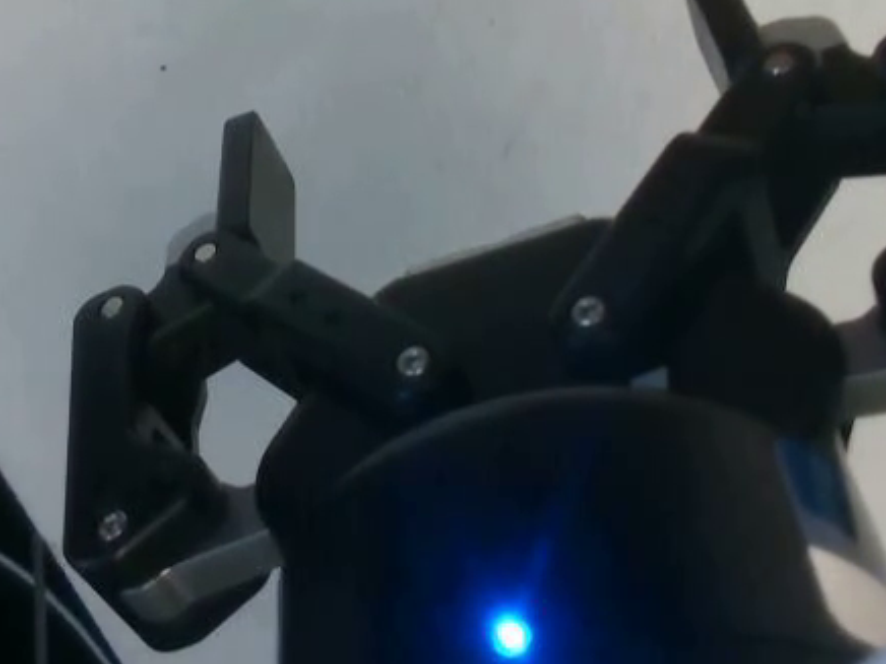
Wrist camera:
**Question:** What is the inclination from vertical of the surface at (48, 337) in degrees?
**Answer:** approx. 90 degrees

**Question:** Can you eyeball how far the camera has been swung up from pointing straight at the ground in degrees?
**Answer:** approx. 44 degrees

